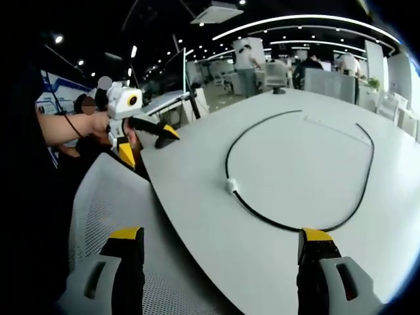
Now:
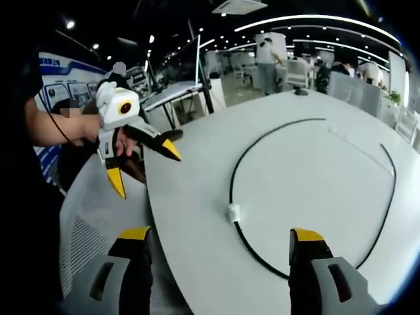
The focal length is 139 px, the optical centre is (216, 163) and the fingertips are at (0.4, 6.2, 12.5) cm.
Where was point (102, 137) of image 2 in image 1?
[113, 124]
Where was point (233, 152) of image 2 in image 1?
[224, 144]
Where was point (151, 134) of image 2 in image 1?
[153, 122]
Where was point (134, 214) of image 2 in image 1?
[141, 204]
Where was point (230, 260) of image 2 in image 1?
[235, 222]
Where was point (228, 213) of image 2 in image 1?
[227, 186]
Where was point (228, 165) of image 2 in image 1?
[220, 154]
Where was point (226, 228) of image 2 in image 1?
[226, 198]
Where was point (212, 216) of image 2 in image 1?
[213, 191]
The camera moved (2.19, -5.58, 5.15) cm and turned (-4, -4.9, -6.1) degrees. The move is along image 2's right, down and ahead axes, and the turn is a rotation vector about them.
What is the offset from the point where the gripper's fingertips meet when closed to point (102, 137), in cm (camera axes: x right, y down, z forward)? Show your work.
In image 1: (113, 124)
Lens distortion: too large to triangulate
Estimated depth ≈ 16.4 cm
Right of the camera ≈ -18.2 cm
Down from the camera ≈ -4.2 cm
From the fingertips = (right, down, depth) - fingertips = (-18.2, -4.2, 16.4) - (0.4, 6.2, 12.5) = (-18.6, -10.4, 3.9) cm
Between the fingers? no
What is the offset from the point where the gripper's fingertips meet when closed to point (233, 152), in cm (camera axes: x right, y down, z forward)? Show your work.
In image 1: (224, 144)
Lens distortion: small
Corrected for the turn = (224, 144) rotated by (4, 4.9, 6.1) degrees = (239, 135)
Disparity in y = 135 - 152 = -17 px
Pixels from centre = 135 - 163 = -28 px
Depth = (focal length * move down - pixels from centre * move ahead) / disparity = (139 * (-5.58) - (-28) * 5.15) / (-17) = (-775.62 - (-144.2)) / (-17) = -631.42 / (-17) = 37.1 cm
Right of the camera ≈ 4.7 cm
Down from the camera ≈ -2.9 cm
From the fingertips = (right, down, depth) - fingertips = (4.7, -2.9, 37.1) - (0.4, 6.2, 12.5) = (4.3, -9.1, 24.6) cm
Between the fingers? no
